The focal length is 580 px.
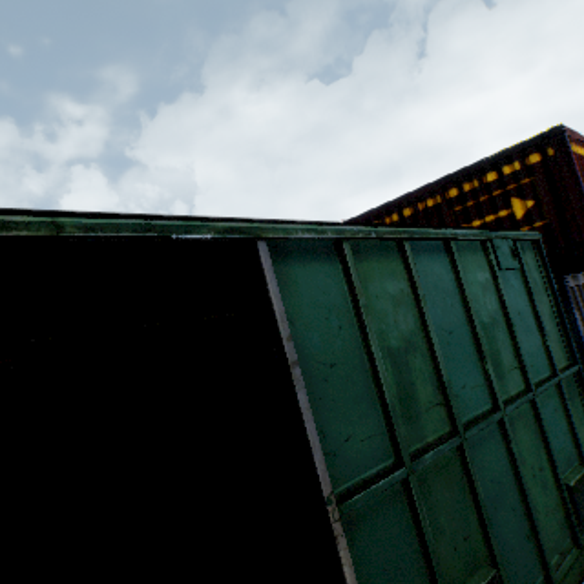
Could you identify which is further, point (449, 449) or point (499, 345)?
point (499, 345)

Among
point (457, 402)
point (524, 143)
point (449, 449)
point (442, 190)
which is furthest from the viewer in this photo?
point (442, 190)

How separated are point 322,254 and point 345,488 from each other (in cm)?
146

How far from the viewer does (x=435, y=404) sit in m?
4.41

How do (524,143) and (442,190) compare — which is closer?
(524,143)

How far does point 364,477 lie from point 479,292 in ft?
8.94

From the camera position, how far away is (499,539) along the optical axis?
4563mm

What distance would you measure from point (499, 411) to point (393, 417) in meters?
1.69

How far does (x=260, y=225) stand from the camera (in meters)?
3.33

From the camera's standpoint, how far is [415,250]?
4.88m

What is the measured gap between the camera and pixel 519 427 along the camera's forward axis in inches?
215

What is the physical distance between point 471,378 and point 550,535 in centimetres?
167

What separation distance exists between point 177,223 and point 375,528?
6.94 feet

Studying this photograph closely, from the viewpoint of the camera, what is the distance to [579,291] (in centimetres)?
1063

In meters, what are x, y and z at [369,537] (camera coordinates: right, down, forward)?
(0.45, 1.44, 3.38)

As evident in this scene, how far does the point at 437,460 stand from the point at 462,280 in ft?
5.79

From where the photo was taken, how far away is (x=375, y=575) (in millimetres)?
3318

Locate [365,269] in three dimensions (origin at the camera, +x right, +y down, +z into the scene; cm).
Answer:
(51, -15, 421)

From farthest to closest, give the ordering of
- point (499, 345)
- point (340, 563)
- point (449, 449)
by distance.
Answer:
1. point (499, 345)
2. point (449, 449)
3. point (340, 563)

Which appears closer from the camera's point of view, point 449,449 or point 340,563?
point 340,563

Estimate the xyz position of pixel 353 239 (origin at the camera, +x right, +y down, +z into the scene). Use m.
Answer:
(0.42, -0.36, 4.19)

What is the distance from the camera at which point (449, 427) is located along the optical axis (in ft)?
14.7

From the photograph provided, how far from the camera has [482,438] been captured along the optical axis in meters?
4.84
